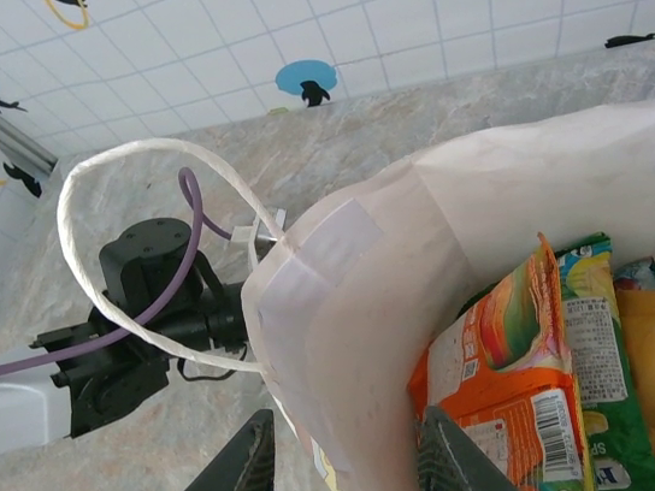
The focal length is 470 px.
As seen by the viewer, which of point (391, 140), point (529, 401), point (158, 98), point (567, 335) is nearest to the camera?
point (529, 401)

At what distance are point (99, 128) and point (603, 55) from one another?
760 mm

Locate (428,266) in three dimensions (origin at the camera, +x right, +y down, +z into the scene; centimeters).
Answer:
(6.4, 1.3, 29.7)

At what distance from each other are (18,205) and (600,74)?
94.7 cm

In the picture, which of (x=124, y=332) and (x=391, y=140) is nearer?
(x=124, y=332)

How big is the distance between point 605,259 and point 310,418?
19.7cm

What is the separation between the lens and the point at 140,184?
74.1 centimetres

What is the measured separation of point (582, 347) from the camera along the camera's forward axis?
0.242 metres

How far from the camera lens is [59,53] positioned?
0.683 meters

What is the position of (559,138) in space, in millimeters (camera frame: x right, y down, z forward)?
(96, -44, 194)

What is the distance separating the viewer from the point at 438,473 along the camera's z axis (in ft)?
0.246

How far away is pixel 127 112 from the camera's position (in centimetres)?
77.1

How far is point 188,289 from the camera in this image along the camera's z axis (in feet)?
1.255

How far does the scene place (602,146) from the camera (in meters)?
0.195

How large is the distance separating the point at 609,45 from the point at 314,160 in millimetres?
373

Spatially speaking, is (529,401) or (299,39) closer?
(529,401)

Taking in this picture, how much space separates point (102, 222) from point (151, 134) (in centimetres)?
17.8

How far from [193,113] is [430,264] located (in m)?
0.577

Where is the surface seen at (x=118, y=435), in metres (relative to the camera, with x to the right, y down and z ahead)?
(-0.235, 0.213, 0.525)

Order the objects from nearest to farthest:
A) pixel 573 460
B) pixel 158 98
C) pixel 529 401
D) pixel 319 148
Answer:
pixel 573 460 < pixel 529 401 < pixel 319 148 < pixel 158 98

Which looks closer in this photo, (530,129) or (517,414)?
(530,129)

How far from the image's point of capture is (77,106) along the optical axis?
0.776m

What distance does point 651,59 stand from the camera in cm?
49.1
